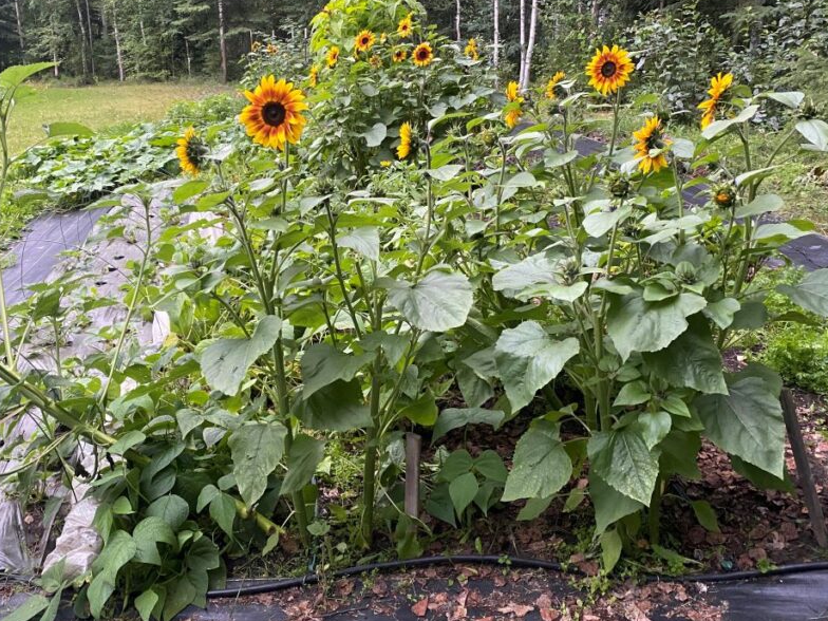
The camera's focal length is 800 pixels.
In reality, the green leaf near column 748, row 418 is 0.8 feet wide.
Side to side, the width of the sunflower near column 274, row 113 is about 0.5 feet.
The estimate for the length of the wooden garden stake near column 804, row 469 is 1.4 feet.
When the green leaf near column 748, row 418 and the wooden garden stake near column 804, row 469 are compared by camera distance, the farther is the wooden garden stake.
